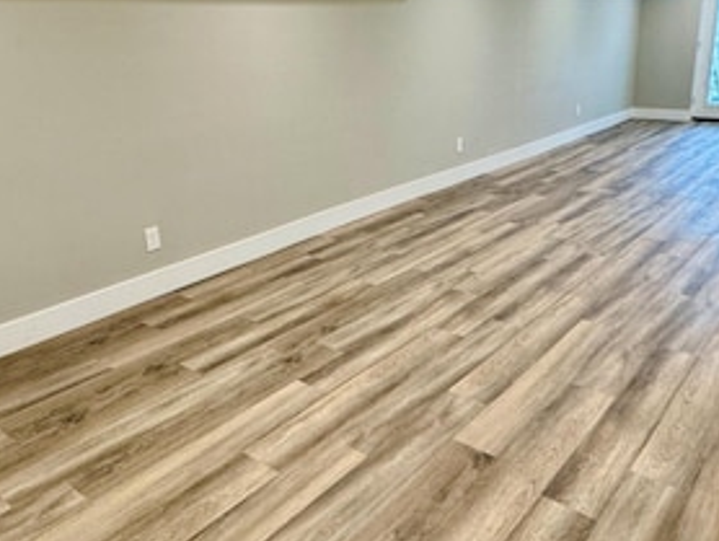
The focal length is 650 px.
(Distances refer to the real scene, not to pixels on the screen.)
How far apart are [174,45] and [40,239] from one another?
1.20 metres

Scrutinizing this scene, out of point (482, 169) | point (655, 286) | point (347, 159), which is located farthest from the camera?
point (482, 169)

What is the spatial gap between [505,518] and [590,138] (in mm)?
6732

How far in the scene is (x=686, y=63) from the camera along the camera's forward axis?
866 cm

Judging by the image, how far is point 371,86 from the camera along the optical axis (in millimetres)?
4682

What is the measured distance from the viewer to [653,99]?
9069mm

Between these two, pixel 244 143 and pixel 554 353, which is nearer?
pixel 554 353

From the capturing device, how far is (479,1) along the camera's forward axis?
5.65 meters

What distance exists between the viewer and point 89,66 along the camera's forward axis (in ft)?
9.78

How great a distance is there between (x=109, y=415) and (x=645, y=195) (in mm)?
4578

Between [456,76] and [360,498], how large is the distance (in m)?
4.29

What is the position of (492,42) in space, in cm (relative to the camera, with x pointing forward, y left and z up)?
(594, -124, 215)

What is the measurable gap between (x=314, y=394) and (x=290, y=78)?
2.22m

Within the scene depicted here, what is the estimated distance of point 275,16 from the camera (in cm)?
383

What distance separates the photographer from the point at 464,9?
17.9 feet

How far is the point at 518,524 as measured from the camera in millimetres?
1985

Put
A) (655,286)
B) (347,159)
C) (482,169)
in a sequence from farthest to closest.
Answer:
(482,169), (347,159), (655,286)

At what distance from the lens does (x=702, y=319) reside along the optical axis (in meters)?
3.25

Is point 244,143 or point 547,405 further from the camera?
point 244,143

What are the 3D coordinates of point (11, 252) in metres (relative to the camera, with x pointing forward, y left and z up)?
(2.90, 1.56, 0.10)

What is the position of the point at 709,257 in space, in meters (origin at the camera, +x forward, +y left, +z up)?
(4.06, -2.15, 0.11)

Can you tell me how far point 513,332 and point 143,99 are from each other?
2168 millimetres

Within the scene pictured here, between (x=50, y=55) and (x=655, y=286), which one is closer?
(x=50, y=55)
